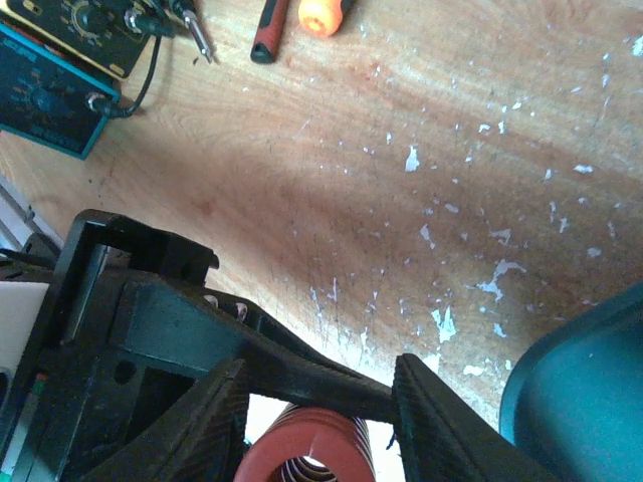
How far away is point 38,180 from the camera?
0.436m

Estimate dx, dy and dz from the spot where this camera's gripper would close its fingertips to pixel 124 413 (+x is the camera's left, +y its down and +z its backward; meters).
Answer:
(0.054, 0.014, -0.009)

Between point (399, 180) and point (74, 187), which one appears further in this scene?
point (74, 187)

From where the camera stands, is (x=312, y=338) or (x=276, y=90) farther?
(x=276, y=90)

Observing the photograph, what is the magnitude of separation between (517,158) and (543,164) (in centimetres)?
1.5

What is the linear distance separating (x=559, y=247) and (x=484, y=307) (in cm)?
5.4

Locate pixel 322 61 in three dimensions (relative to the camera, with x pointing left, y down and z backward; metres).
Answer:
(-0.003, -0.143, -0.313)

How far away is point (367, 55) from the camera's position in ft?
0.976

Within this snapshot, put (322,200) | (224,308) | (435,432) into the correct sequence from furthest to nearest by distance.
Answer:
(322,200) → (224,308) → (435,432)

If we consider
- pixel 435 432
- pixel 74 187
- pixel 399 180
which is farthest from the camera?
pixel 74 187

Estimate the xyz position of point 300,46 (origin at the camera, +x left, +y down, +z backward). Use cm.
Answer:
(1.4, -16.0, -32.4)

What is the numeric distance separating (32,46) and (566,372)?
17.94 inches

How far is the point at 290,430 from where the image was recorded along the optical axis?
0.078m

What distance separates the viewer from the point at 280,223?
0.299 meters

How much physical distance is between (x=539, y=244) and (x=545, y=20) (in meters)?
0.148

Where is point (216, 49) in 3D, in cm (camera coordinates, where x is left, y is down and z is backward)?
(9.5, -17.7, -36.2)

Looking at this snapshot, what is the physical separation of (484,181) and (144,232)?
206 mm

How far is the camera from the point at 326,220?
0.934 feet

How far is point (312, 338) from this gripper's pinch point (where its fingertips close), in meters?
0.180

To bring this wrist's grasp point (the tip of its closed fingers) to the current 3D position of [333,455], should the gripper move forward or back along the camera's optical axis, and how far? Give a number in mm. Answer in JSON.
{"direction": "back", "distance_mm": 19}

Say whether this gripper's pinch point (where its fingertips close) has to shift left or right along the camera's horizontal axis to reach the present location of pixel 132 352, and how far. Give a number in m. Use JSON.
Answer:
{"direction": "left", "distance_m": 0.048}

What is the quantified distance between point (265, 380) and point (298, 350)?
0.124 ft

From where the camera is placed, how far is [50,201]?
419mm

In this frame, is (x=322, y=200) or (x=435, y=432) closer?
(x=435, y=432)

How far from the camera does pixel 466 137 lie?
256 millimetres

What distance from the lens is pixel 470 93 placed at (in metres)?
0.261

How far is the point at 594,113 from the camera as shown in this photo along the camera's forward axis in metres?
0.229
